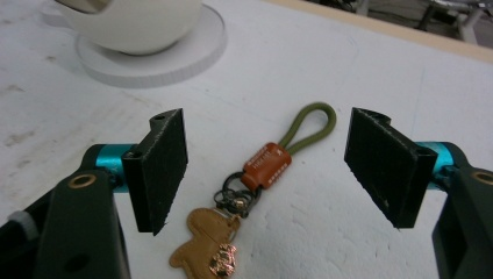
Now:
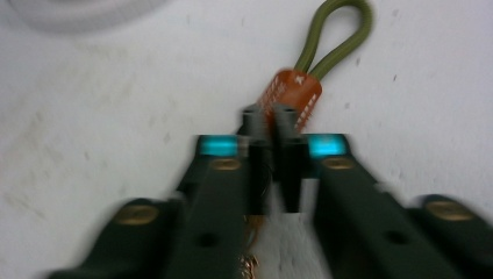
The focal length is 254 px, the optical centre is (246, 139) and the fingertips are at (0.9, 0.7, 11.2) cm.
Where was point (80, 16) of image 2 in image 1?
[133, 76]
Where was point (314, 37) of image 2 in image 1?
[295, 126]
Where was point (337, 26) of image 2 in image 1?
[312, 122]
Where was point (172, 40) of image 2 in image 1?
[195, 103]
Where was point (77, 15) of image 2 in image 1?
[131, 76]
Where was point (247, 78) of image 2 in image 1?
[244, 137]
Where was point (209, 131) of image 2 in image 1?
[215, 167]
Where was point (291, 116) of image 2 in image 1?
[268, 173]
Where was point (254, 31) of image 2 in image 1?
[252, 108]
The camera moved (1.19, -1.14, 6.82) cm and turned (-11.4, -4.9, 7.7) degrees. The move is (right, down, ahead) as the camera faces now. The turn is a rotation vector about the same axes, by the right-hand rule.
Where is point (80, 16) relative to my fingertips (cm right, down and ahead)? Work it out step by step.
Same point in image 1: (133, 76)
Lens distortion: small
Without the rotation = (133, 76) rotated by (11.4, 4.9, -7.7) degrees = (141, 38)
Disparity in x = 141 - 80 = 61 px
Pixels from centre = 141 - 246 = -105 px
Depth = (focal length · move right - pixels from centre · move ahead) / disparity = (254 · 1.19 - (-105) · 6.82) / 61 = (302.26 - (-716.1)) / 61 = 1018.36 / 61 = 16.7 cm
Right of the camera = (x - centre x) · depth / focal length = (80 - 246) · 16.7 / 254 = -10.9 cm
Down from the camera = (y - centre y) · depth / focal length = (16 - 139) · 16.7 / 254 = -8.1 cm
From the fingertips = (right, down, depth) - fingertips = (-10.9, -8.1, 16.7) - (0.9, 0.7, 11.2) = (-11.8, -8.8, 5.5) cm
Between the fingers? no
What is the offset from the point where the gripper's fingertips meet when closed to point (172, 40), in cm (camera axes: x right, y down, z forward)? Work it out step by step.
Same point in image 1: (195, 103)
Lens distortion: small
Without the rotation = (195, 103) rotated by (11.4, 4.9, -7.7) degrees = (207, 56)
Disparity in x = 207 - 172 = 35 px
Pixels from centre = 207 - 246 = -39 px
Depth = (focal length · move right - pixels from centre · move ahead) / disparity = (254 · 1.19 - (-39) · 6.82) / 35 = (302.26 - (-265.98)) / 35 = 568.24 / 35 = 16.2 cm
Right of the camera = (x - centre x) · depth / focal length = (172 - 246) · 16.2 / 254 = -4.7 cm
Down from the camera = (y - centre y) · depth / focal length = (40 - 139) · 16.2 / 254 = -6.3 cm
From the fingertips = (right, down, depth) - fingertips = (-4.7, -6.3, 16.2) - (0.9, 0.7, 11.2) = (-5.6, -7.0, 5.0) cm
Between the fingers? no
